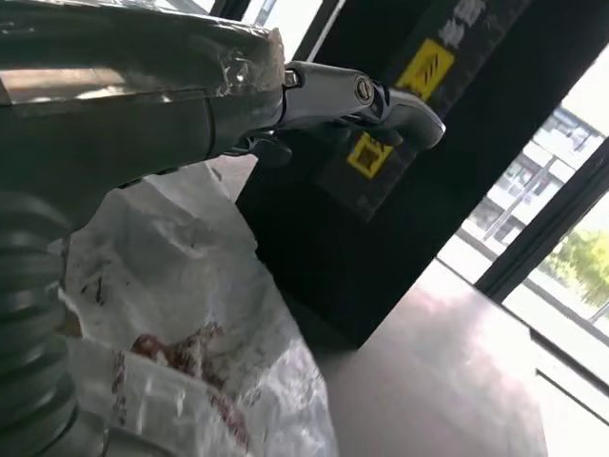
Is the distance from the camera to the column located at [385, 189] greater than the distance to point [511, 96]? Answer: Yep.
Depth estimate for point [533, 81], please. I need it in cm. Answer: Around 20.3cm.
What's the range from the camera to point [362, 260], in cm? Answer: Around 26.4cm.
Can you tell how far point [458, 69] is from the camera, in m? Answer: Around 0.215m.
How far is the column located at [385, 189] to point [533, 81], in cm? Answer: Around 9.8cm.
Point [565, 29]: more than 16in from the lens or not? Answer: Nope.
